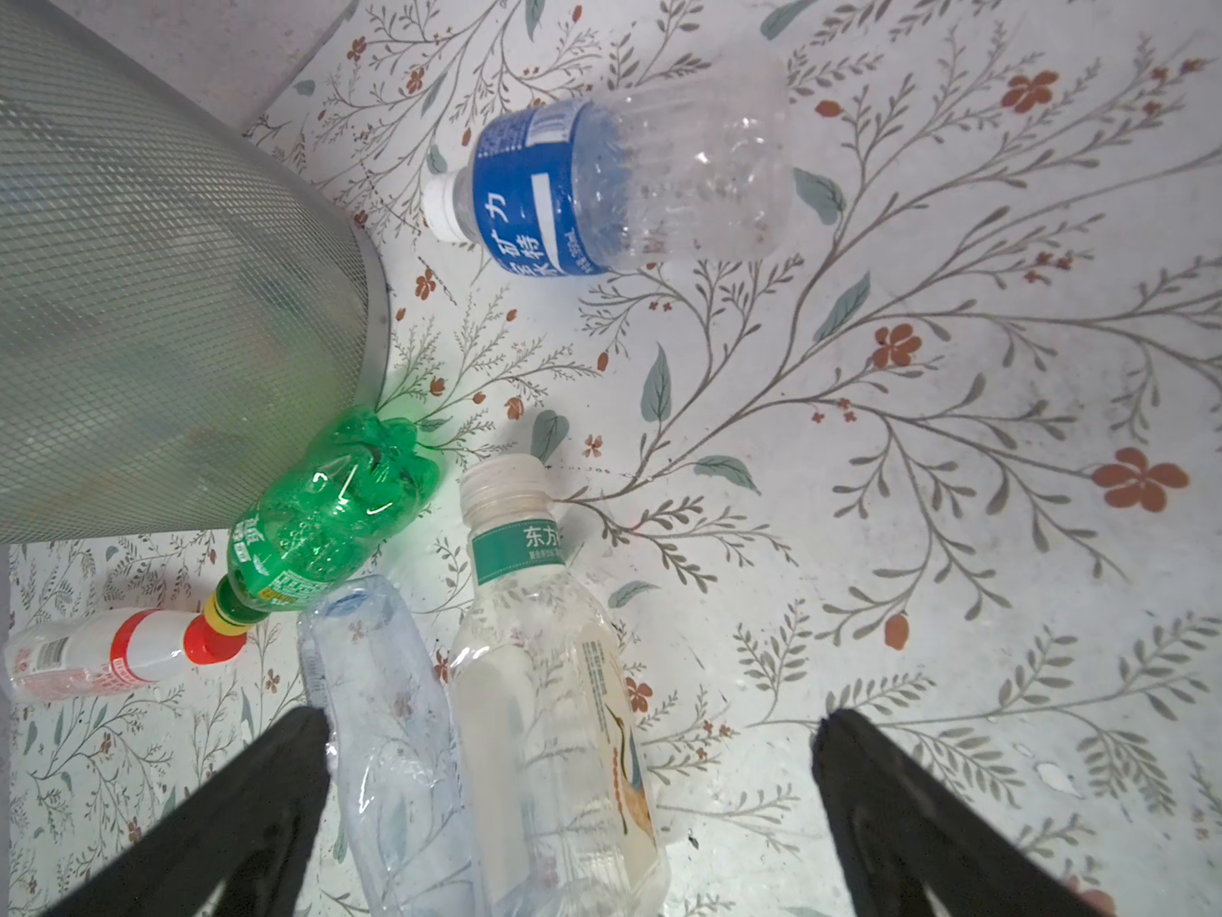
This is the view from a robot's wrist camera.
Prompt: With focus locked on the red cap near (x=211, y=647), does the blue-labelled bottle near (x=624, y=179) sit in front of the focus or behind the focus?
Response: in front of the focus

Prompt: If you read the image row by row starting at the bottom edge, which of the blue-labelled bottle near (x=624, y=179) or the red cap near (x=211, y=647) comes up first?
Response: the red cap

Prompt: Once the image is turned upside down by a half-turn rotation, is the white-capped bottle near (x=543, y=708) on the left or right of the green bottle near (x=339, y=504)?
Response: left

